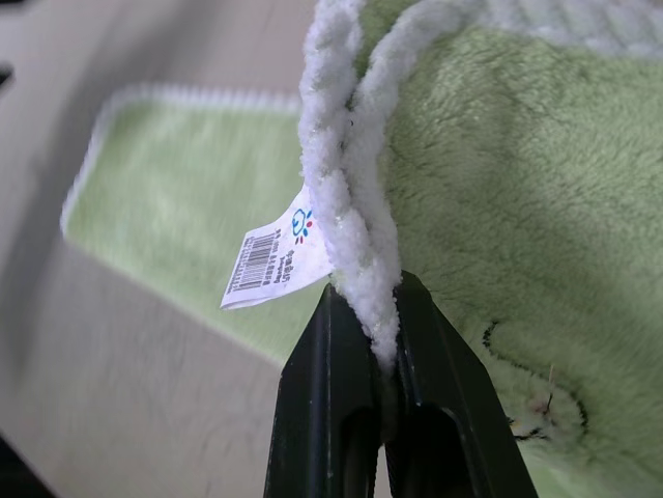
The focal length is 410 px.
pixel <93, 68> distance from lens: 13 inches
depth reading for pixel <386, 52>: 4 inches
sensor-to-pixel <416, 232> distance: 4 inches
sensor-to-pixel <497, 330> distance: 4 inches
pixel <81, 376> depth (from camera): 10 inches
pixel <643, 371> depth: 3 inches
